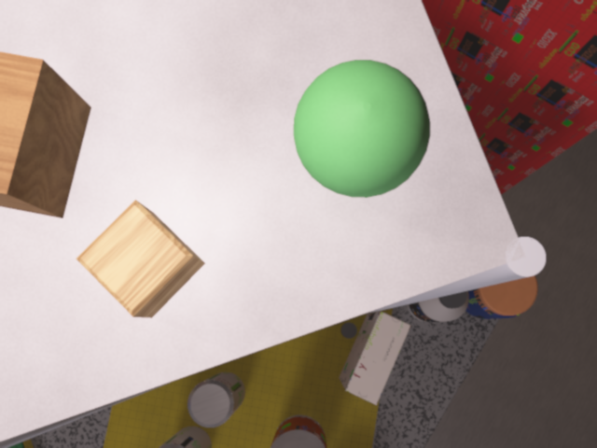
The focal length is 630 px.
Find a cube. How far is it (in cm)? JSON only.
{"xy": [140, 260], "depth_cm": 18.9}
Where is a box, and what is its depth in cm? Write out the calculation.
Location: (373, 356)
Opposite edges: (356, 394), (390, 316)
Size in pixels = sqrt((390 - 356)^2 + (394 - 316)^2) = 85 px
Real size ≈ 9.2 cm
Distance from the camera = focal length * real size / size in pixels = 630 * 9.2 / 85 = 68.2 cm
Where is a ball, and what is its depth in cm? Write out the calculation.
Location: (361, 128)
Opposite edges: (361, 60), (361, 197)
Size in pixels = 197 - 60 = 137 px
Real size ≈ 4.1 cm
Distance from the camera = focal length * real size / size in pixels = 630 * 4.1 / 137 = 18.9 cm
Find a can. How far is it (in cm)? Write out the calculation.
Location: (215, 399)
Opposite edges: (200, 383), (232, 414)
Size in pixels = sqrt((232 - 200)^2 + (414 - 383)^2) = 45 px
Real size ≈ 5.1 cm
Distance from the camera = focal length * real size / size in pixels = 630 * 5.1 / 45 = 71.4 cm
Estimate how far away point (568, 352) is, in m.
1.765
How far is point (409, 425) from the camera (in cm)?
83.9
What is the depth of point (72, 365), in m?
0.209
